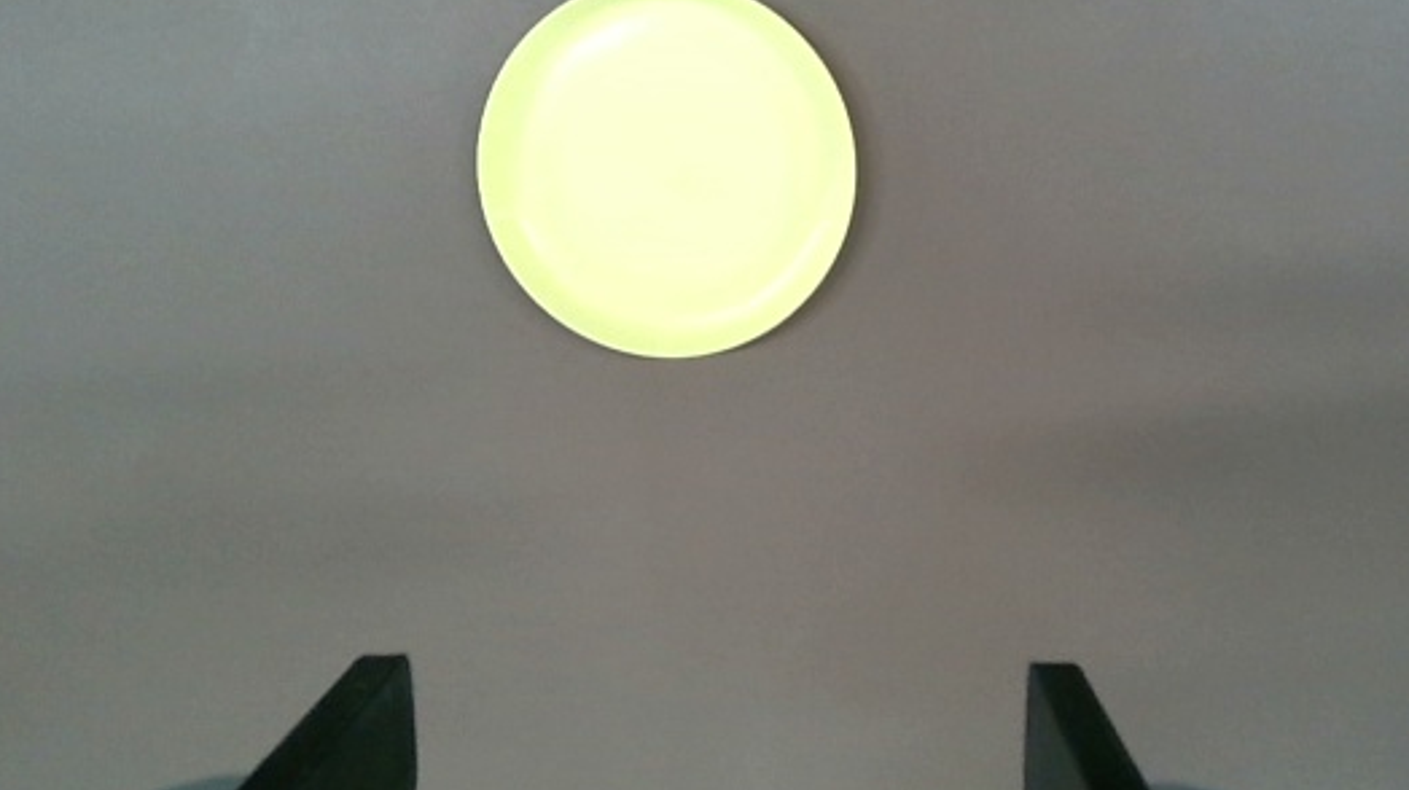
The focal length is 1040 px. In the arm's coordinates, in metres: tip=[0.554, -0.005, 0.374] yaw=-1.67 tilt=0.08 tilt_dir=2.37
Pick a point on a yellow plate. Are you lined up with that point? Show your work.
Yellow plate: at (665, 143)
Spot straight below the gripper: (807, 299)
Error right in the picture ~ -0.070 m
Error up in the picture ~ 0.078 m
Picture right, in the arm's axes = (cos(yaw), sin(yaw)) = (cos(-1.67), sin(-1.67)) = (-0.099, -0.995)
Picture up, in the arm's axes = (-sin(yaw), cos(yaw)) = (0.995, -0.099)
Move = error right * picture right + error up * picture up = -0.070 * (-0.099, -0.995) + 0.078 * (0.995, -0.099) = (0.085, 0.062) m
Target = tip + move = (0.554, -0.005) + (0.085, 0.062) = (0.639, 0.057) m
Length of the move = sqrt(0.085**2 + 0.062**2) = 0.105 m
Lined up (within 0.02 m)? 0.105 >= 0.02, so no
